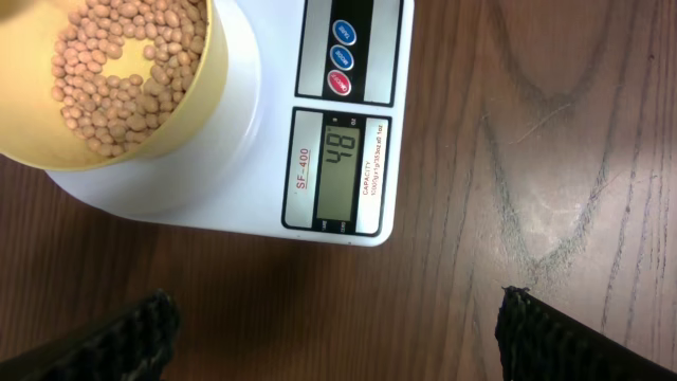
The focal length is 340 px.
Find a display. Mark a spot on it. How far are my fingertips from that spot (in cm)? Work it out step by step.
Where the fingertips would meet: at (337, 312), depth ~ 9.5 cm
Display: at (342, 137), depth ~ 19.6 cm
Forward = object depth - fingertip depth = 19.6 - 9.5 = 10.1 cm
Right of the fingertips ~ 0.2 cm
Down from the fingertips ~ -6.5 cm
Distance = sqrt(forward**2 + right**2 + down**2) = sqrt(10.1**2 + 0.2**2 + (-6.5)**2) = 12.0 cm
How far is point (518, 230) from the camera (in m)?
0.199
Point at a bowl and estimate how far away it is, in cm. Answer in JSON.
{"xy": [38, 142], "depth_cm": 16.1}
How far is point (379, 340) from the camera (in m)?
0.203
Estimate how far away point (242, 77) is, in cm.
18.6
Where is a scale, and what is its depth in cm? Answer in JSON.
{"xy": [282, 174], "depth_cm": 19.4}
